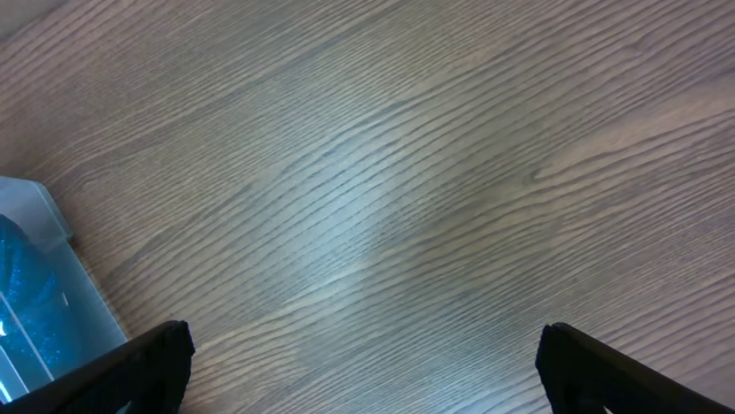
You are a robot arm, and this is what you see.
1. find the forward offset of the sparkly blue garment near (31, 292) from the fingertips along the tool axis
Measure in centimeters. Just the number.
18.3
2. Relative to the gripper, how far over to the left or right is the sparkly blue garment near (31, 292), in centimeters?
left by 28.7
